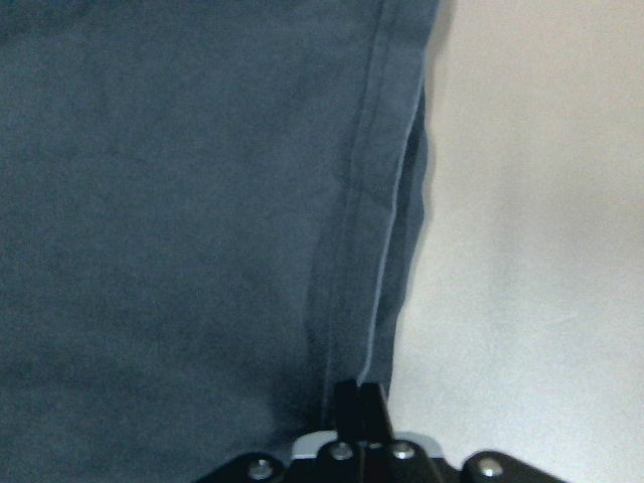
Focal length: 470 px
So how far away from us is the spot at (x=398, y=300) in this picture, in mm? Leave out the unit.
176
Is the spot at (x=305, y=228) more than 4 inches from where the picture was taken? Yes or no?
yes
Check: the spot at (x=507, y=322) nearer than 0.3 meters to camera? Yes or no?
yes
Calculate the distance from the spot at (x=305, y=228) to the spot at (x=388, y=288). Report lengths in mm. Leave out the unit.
39
